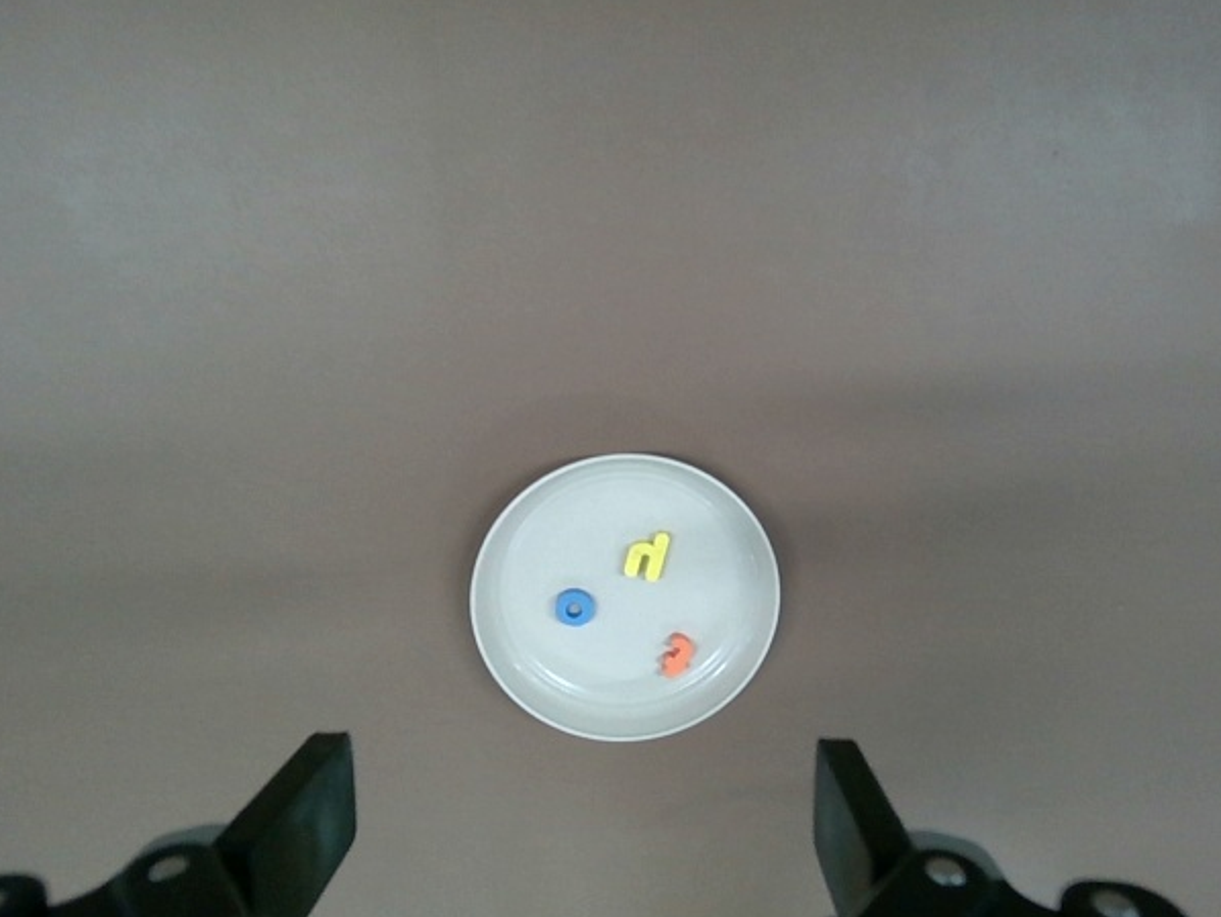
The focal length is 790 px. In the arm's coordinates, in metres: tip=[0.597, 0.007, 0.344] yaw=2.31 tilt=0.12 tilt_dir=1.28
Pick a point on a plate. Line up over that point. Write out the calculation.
Plate: pixel (627, 576)
Where the gripper would land: (586, 444)
Offset right in the picture ≈ 0.025 m
Offset up in the picture ≈ -0.089 m
Picture right, in the arm's axes = (cos(yaw), sin(yaw)) = (cos(2.31), sin(2.31)) = (-0.674, 0.739)
Picture up, in the arm's axes = (-sin(yaw), cos(yaw)) = (-0.739, -0.674)
Move = offset right * picture right + offset up * picture up = 0.025 * (-0.674, 0.739) + (-0.089) * (-0.739, -0.674) = (0.049, 0.078) m
Target = tip + move = (0.597, 0.007) + (0.049, 0.078) = (0.646, 0.085) m
Length of the move = sqrt(0.049^2 + 0.078^2) = 0.092 m
Lined up before moving (within 0.02 m)? 0.092 >= 0.02, so no
